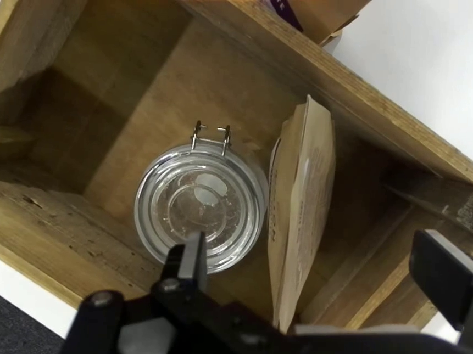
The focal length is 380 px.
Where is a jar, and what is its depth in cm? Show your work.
Pixel: (202, 190)
Edge pixels: (150, 252), (252, 161)
Span in the image = sqrt((252 - 150)^2 + (252 - 161)^2) = 137 px
Real span: about 10.0 cm
Distance from the camera = focal length * real span / span in the image = 380 * 10.0 / 137 = 27.7 cm
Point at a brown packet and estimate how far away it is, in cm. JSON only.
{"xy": [302, 163], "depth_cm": 17.4}
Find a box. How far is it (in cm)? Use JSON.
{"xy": [44, 96], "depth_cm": 35.8}
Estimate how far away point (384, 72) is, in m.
0.342
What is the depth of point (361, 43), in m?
0.338
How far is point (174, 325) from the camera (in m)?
0.103
